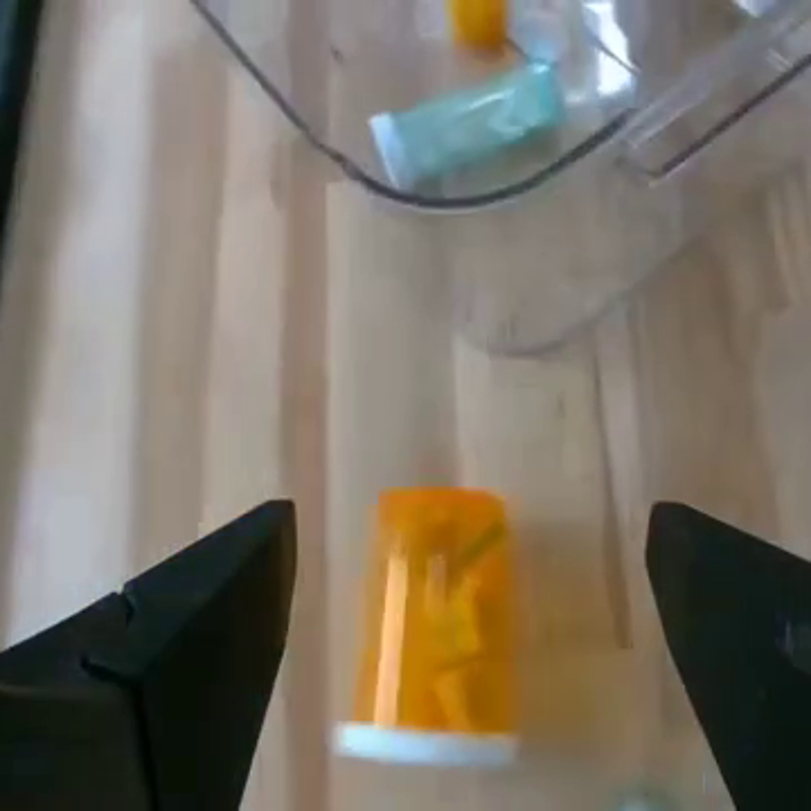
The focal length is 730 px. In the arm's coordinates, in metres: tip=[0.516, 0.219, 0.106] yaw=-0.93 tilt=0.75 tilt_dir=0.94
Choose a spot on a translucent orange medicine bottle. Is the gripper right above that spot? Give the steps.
Translucent orange medicine bottle: at (451, 611)
Going straight down, the gripper lands at: (557, 605)
Gap right in the picture ≈ -0.022 m
Gap up in the picture ≈ -0.003 m
Picture right, in the arm's axes = (cos(yaw), sin(yaw)) = (cos(-0.93), sin(-0.93)) = (0.598, -0.802)
Picture up, in the arm's axes = (-sin(yaw), cos(yaw)) = (0.802, 0.598)
Move = gap right × picture right + gap up × picture up = -0.022 × (0.598, -0.802) + (-0.003) × (0.802, 0.598) = (-0.016, 0.016) m
Goal = tip + move = (0.516, 0.219) + (-0.016, 0.016) = (0.500, 0.235) m
Length of the move = √((-0.016)² + 0.016²) = 0.023 m
Lined up (within 0.02 m)? 0.023 ≥ 0.02, so no
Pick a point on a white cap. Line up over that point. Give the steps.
White cap: at (451, 751)
Going straight down, the gripper lands at: (557, 605)
Gap right in the picture ≈ -0.024 m
Gap up in the picture ≈ -0.035 m
Picture right, in the arm's axes = (cos(yaw), sin(yaw)) = (cos(-0.93), sin(-0.93)) = (0.598, -0.802)
Picture up, in the arm's axes = (-sin(yaw), cos(yaw)) = (0.802, 0.598)
Move = gap right × picture right + gap up × picture up = -0.024 × (0.598, -0.802) + (-0.035) × (0.802, 0.598) = (-0.042, -0.002) m
Goal = tip + move = (0.516, 0.219) + (-0.042, -0.002) = (0.474, 0.217) m
Length of the move = √((-0.042)² + (-0.002)²) = 0.042 m
Lined up already (within 0.02 m)? 0.042 ≥ 0.02, so no
